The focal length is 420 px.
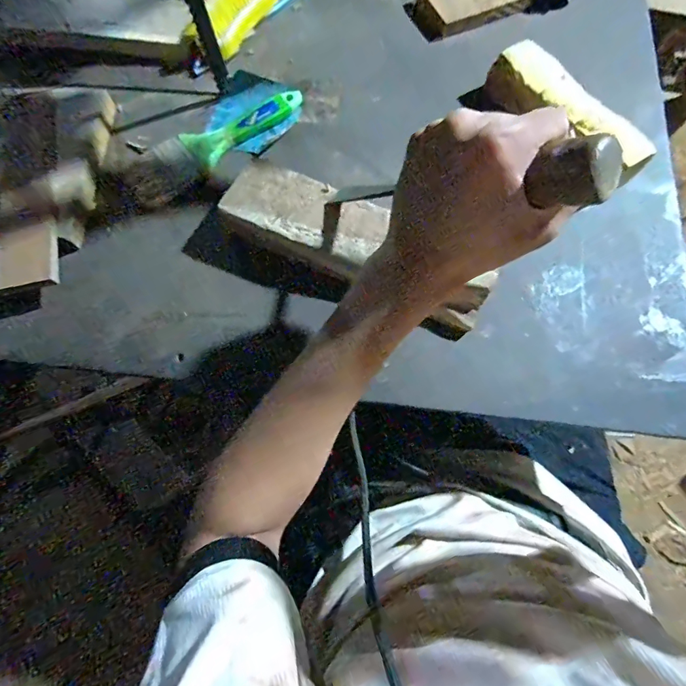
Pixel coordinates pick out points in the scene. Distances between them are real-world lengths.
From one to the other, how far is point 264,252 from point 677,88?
1.345 m

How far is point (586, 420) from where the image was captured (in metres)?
0.342

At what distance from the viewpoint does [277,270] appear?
38.1 cm

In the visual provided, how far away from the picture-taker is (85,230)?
1.319 feet

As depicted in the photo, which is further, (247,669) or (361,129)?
(361,129)

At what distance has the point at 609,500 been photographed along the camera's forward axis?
1.619 ft

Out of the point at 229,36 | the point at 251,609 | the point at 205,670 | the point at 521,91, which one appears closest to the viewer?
the point at 205,670

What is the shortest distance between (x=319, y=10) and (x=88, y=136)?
0.303 metres

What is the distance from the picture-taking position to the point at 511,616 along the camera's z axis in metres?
0.300

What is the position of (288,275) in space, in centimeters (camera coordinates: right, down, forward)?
(-4.9, -6.1, 37.9)

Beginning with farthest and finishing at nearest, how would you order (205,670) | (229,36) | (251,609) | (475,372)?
(229,36) → (475,372) → (251,609) → (205,670)

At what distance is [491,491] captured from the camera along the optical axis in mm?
412

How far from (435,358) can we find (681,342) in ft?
0.701

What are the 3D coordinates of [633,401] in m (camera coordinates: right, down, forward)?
(0.241, 0.049, 0.350)

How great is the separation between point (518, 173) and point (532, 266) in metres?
0.200

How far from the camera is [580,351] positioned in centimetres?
36.8

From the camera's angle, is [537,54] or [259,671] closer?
[259,671]

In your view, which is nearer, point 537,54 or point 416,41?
point 537,54

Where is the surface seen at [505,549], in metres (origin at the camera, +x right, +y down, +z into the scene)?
(0.140, 0.178, 0.364)

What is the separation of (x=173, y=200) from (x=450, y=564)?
0.427m

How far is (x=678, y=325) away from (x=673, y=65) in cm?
115.2

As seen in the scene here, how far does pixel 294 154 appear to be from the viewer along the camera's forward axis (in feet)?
1.436

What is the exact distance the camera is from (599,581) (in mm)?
345
